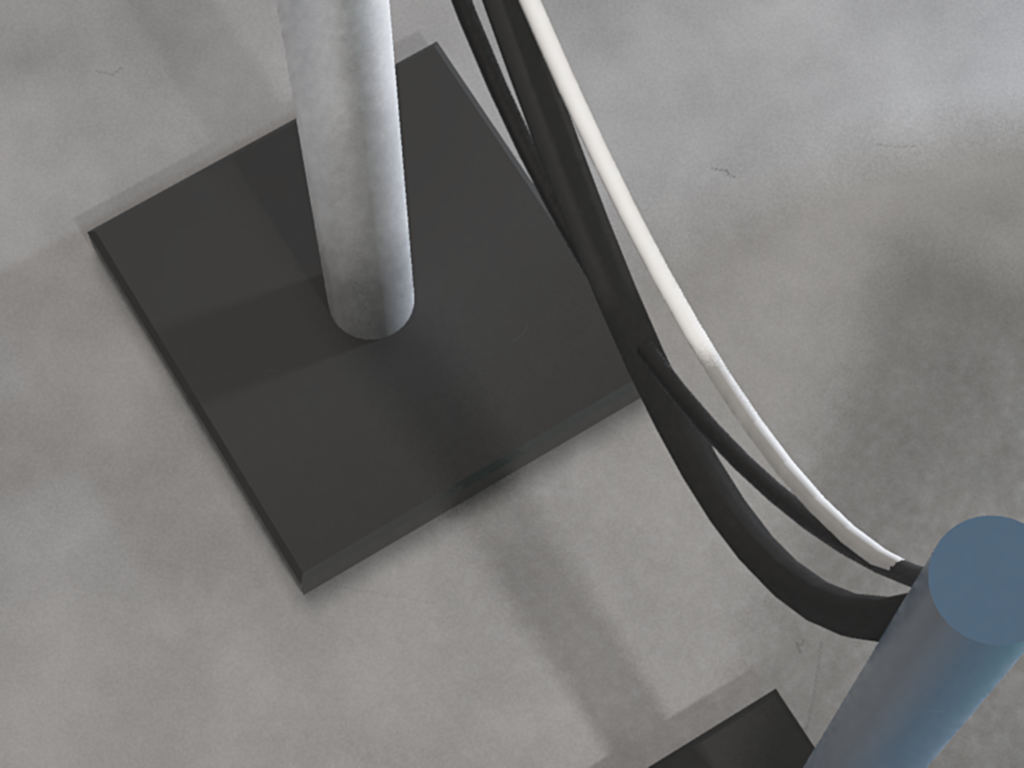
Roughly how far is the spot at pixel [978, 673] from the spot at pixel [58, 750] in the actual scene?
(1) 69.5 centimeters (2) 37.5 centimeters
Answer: (2)
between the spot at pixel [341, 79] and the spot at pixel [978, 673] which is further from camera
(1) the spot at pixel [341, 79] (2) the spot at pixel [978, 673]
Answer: (1)
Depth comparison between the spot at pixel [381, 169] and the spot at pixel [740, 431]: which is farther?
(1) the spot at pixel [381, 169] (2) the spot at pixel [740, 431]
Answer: (2)
